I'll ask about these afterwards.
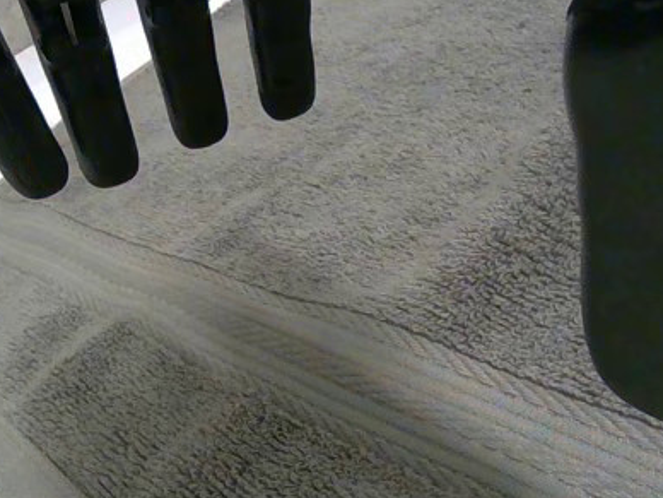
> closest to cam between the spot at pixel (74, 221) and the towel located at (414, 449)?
The towel located at (414, 449)
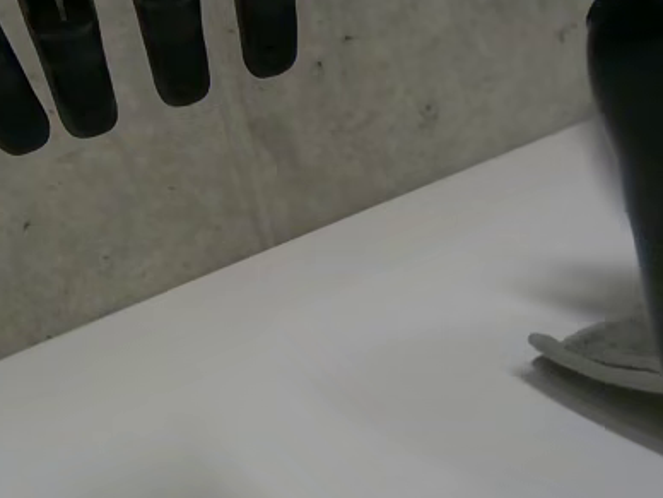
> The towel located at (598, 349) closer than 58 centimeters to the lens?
Yes
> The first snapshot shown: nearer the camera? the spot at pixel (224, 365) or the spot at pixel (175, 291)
The spot at pixel (224, 365)
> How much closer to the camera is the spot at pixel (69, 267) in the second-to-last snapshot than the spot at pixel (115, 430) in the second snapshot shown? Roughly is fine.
10 centimeters
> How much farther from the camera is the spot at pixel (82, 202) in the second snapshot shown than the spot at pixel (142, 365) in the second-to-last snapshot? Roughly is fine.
37 centimeters
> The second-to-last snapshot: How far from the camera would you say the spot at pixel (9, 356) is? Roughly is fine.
24 centimeters
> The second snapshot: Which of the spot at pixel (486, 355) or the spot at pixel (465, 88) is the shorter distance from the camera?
The spot at pixel (486, 355)
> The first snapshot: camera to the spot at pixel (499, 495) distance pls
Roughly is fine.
14 centimeters
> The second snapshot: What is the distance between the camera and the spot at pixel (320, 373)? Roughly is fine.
38 centimeters
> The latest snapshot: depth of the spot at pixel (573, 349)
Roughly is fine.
31 centimeters
